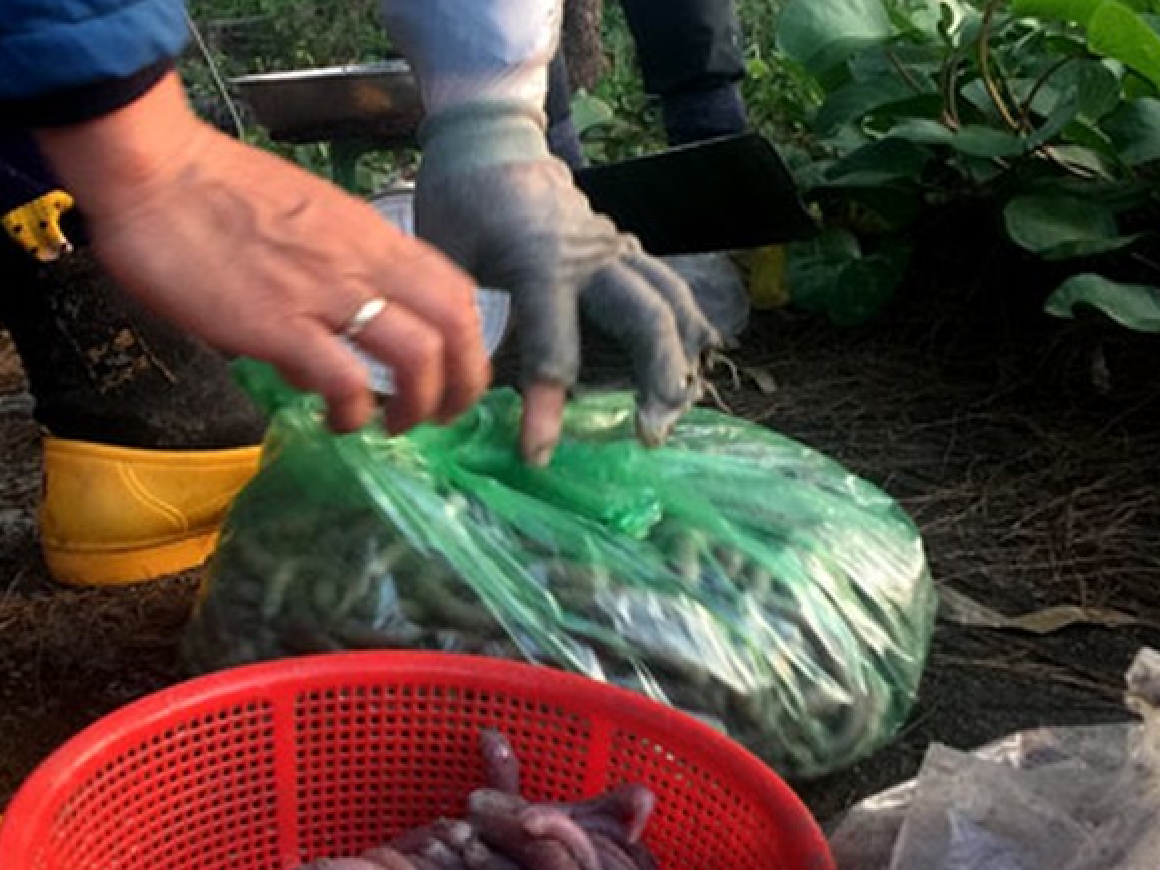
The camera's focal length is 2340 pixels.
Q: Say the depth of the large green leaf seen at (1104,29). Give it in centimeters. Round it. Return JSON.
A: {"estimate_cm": 129}
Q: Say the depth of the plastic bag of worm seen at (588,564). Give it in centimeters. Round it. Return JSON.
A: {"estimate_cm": 97}
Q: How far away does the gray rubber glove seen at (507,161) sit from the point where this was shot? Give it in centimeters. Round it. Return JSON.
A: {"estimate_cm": 86}
